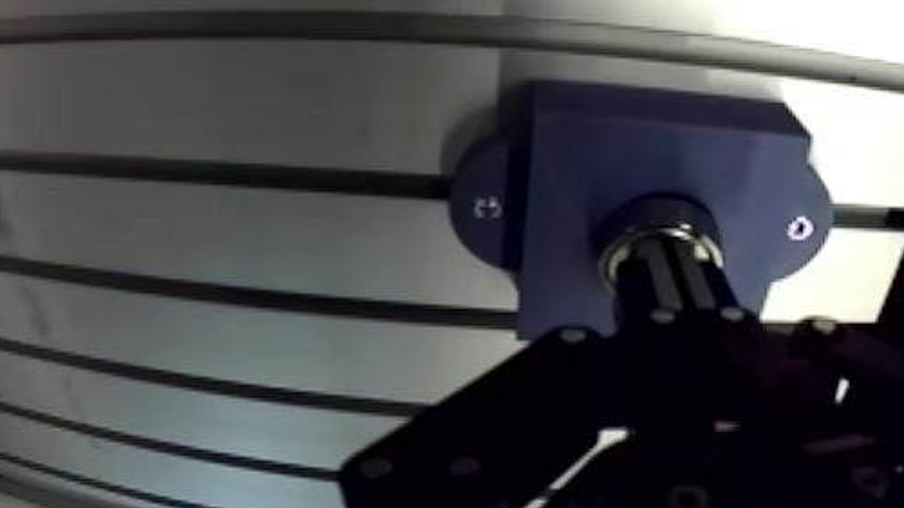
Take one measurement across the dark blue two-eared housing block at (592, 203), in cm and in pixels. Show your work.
True size ≈ 11.1 cm
Edges: (451, 217), (823, 181)
Apparent size = sqrt((823 - 451)^2 + (217 - 181)^2) = 374 px
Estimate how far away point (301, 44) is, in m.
0.187
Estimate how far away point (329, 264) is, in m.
0.225
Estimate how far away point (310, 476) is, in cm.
28.5
